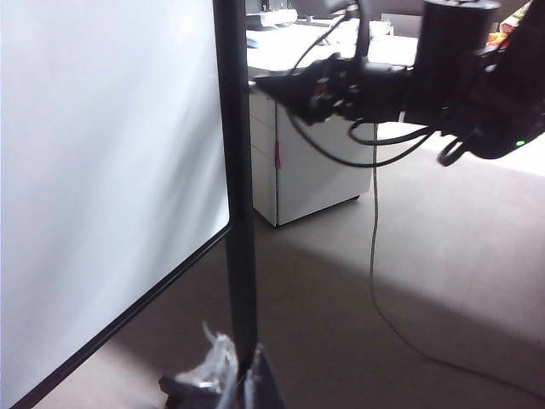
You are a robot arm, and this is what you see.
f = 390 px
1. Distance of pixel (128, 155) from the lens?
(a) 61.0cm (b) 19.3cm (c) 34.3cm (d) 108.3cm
(c) 34.3cm
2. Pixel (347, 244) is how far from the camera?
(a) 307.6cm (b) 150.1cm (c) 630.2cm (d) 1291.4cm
(b) 150.1cm
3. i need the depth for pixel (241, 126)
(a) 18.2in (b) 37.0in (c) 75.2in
(a) 18.2in
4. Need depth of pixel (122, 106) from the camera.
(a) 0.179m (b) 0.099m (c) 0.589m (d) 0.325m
(d) 0.325m
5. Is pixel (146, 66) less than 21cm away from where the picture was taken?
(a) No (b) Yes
(a) No
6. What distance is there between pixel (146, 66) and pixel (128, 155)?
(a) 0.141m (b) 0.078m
(b) 0.078m
